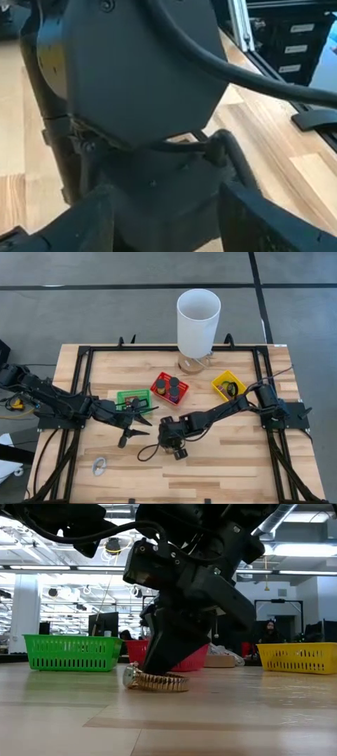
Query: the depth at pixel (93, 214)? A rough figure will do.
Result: roughly 8 centimetres
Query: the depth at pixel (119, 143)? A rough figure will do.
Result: roughly 14 centimetres
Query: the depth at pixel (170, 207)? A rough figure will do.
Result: roughly 17 centimetres
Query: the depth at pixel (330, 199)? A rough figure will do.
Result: roughly 37 centimetres
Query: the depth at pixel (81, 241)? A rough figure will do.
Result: roughly 7 centimetres
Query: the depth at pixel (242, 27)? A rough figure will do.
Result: roughly 59 centimetres
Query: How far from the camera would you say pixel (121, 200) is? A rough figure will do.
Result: roughly 18 centimetres
